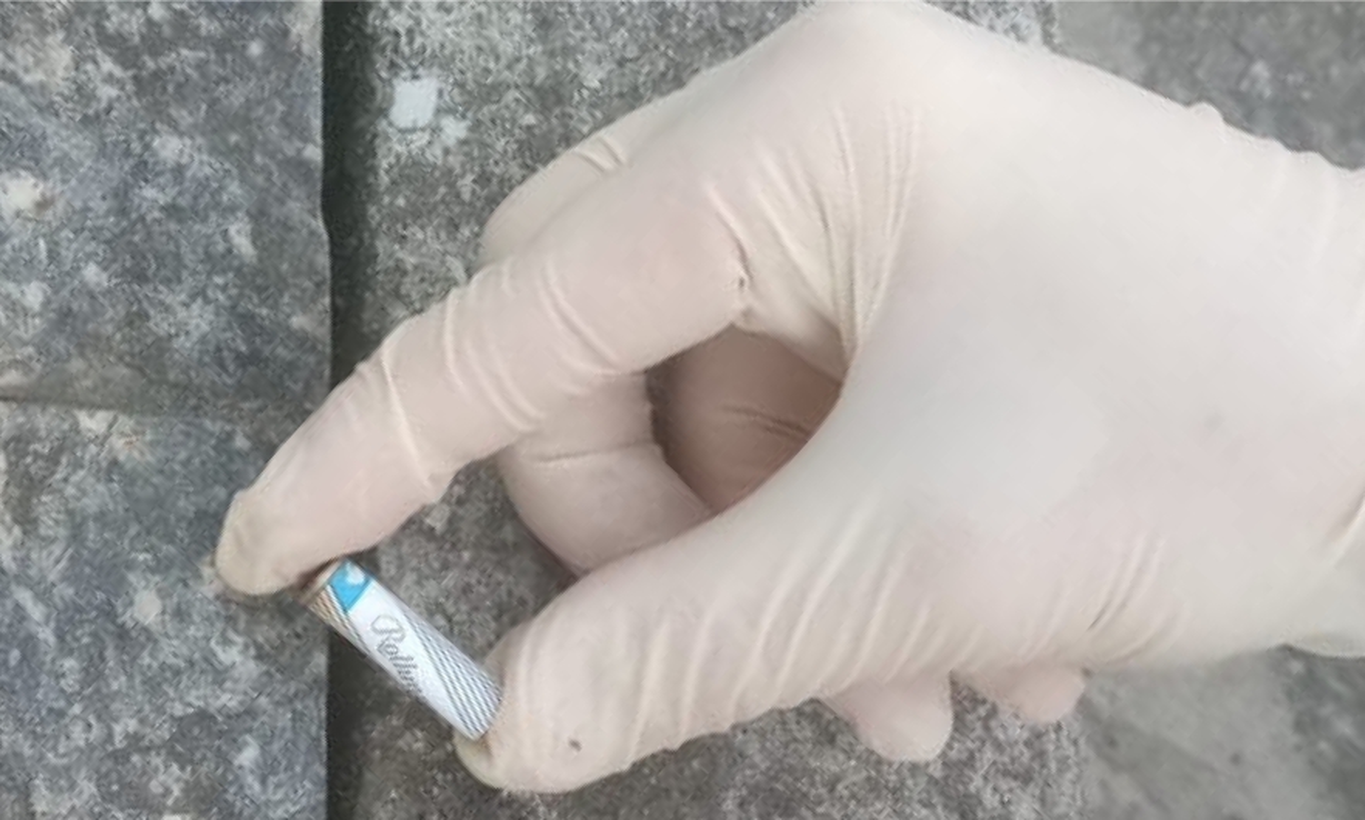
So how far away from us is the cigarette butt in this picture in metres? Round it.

0.18 metres

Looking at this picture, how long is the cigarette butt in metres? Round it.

0.03 metres

